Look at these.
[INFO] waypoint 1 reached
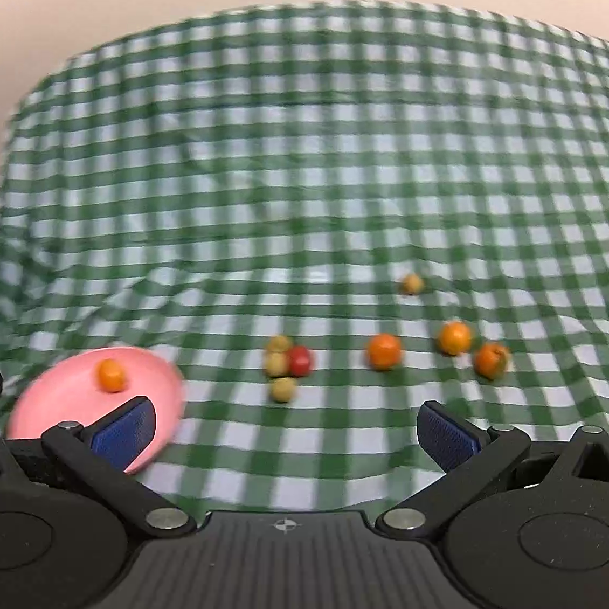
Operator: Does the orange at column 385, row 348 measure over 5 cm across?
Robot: no
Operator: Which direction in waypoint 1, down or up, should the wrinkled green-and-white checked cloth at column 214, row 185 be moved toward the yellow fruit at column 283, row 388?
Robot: down
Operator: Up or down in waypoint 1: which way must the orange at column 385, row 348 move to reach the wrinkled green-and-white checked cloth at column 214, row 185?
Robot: up
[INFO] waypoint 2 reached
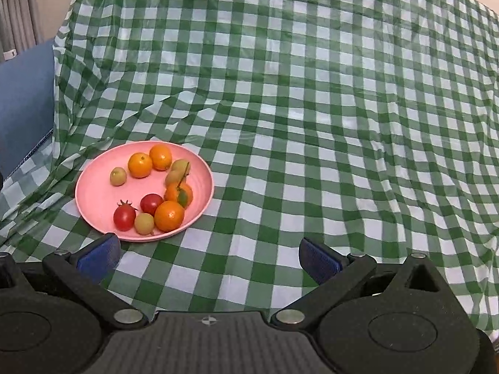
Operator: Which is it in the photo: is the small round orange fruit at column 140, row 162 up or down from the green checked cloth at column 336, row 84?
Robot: down
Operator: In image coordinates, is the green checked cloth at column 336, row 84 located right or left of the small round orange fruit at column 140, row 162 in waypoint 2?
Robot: right
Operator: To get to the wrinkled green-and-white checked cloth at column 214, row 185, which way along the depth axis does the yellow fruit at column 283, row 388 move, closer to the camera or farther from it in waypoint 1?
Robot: farther
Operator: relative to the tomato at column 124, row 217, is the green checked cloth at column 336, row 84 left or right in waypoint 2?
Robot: right
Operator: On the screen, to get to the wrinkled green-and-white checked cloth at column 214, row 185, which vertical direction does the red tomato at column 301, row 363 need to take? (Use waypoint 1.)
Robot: up
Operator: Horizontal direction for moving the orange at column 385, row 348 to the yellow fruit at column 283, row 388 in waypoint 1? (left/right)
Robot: left
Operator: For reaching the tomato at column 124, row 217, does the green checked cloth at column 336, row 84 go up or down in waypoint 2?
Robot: down
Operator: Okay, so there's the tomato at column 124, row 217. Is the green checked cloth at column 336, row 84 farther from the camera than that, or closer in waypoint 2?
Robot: farther
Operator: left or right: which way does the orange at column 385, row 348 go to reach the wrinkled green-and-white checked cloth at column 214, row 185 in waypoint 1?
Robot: left
